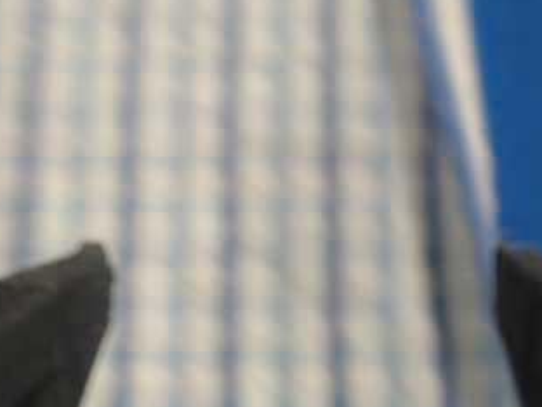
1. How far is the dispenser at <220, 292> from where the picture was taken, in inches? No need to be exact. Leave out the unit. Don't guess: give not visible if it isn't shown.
not visible
2. At which pixel can you see the towel, and how far away, in inches? Don't guess: give not visible if it isn't shown.
<169, 171>, 10 inches
3. What's the depth of the point at <513, 35> in this frame, in inches? No need to be exact. Leave out the unit.
11
